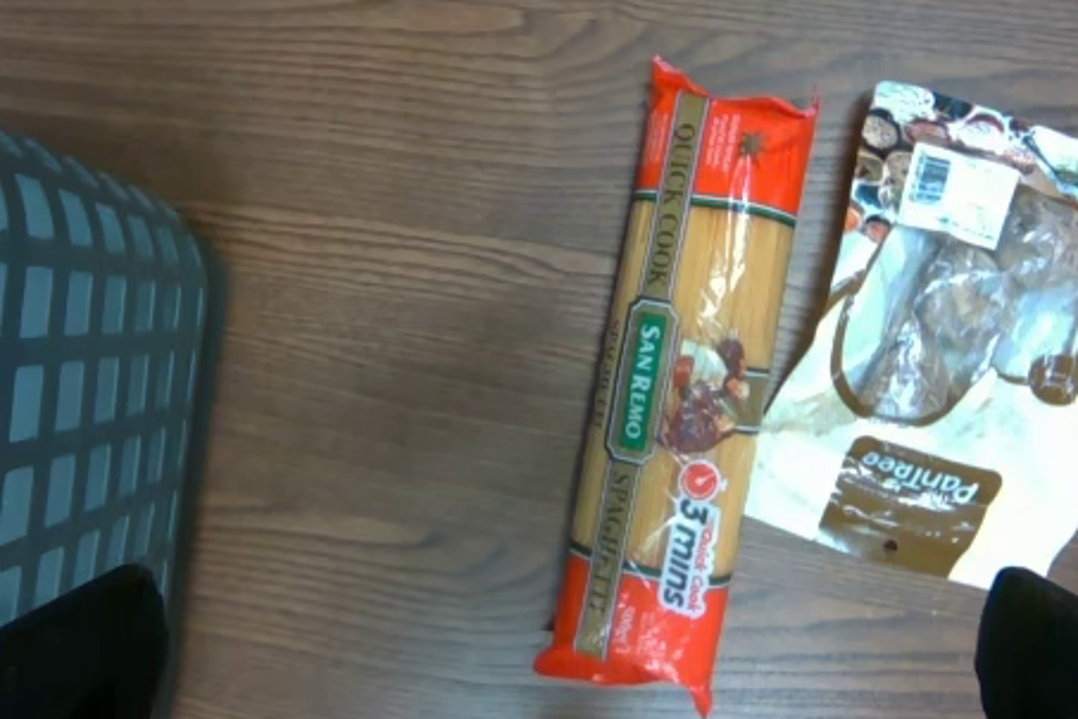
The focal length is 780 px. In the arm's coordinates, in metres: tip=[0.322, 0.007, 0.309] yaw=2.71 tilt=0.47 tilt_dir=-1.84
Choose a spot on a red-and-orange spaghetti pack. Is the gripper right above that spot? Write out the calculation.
Red-and-orange spaghetti pack: at (681, 391)
Where the gripper would land: (608, 408)
Gap right in the picture ≈ 0.035 m
Gap up in the picture ≈ 0.010 m
Picture right, in the arm's axes = (cos(yaw), sin(yaw)) = (cos(2.71), sin(2.71)) = (-0.908, 0.418)
Picture up, in the arm's axes = (-sin(yaw), cos(yaw)) = (-0.418, -0.908)
Move = gap right × picture right + gap up × picture up = 0.035 × (-0.908, 0.418) + 0.010 × (-0.418, -0.908) = (-0.036, 0.006) m
Goal = tip + move = (0.322, 0.007) + (-0.036, 0.006) = (0.286, 0.013) m
Length of the move = √((-0.036)² + 0.006²) = 0.036 m
Lined up (within 0.02 m)? 0.036 ≥ 0.02, so no
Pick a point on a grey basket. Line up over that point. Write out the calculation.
Grey basket: at (3, 298)
Where the gripper would land: (608, 408)
Gap right in the picture ≈ -0.192 m
Gap up in the picture ≈ 0.046 m
Picture right, in the arm's axes = (cos(yaw), sin(yaw)) = (cos(2.71), sin(2.71)) = (-0.908, 0.418)
Picture up, in the arm's axes = (-sin(yaw), cos(yaw)) = (-0.418, -0.908)
Move = gap right × picture right + gap up × picture up = -0.192 × (-0.908, 0.418) + 0.046 × (-0.418, -0.908) = (0.155, -0.122) m
Goal = tip + move = (0.322, 0.007) + (0.155, -0.122) = (0.477, -0.115) m
Length of the move = √(0.155² + (-0.122)²) = 0.197 m
Lined up before moving (within 0.02 m)? 0.197 ≥ 0.02, so no
